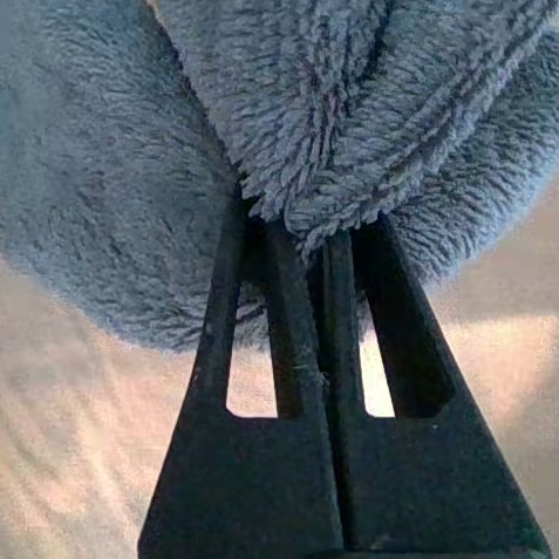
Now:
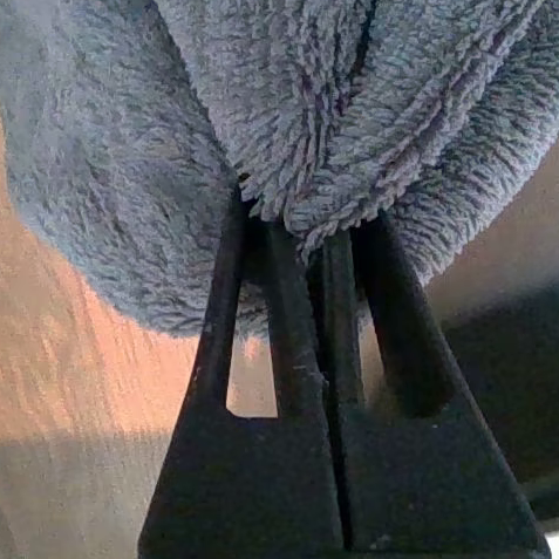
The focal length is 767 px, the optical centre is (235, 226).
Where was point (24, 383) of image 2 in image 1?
out of view
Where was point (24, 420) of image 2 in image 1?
out of view
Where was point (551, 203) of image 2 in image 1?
out of view
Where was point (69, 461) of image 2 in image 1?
out of view
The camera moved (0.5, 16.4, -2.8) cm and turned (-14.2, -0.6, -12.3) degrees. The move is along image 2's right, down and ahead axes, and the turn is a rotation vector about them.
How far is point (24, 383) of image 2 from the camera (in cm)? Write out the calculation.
Same point in image 1: out of view, so can't triangulate
Depth by eye ~ 63.3 cm
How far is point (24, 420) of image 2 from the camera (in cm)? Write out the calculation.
Same point in image 1: out of view, so can't triangulate
Depth by eye ~ 66.6 cm
